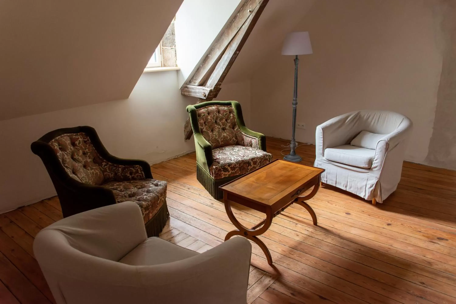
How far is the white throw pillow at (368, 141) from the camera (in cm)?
346.9
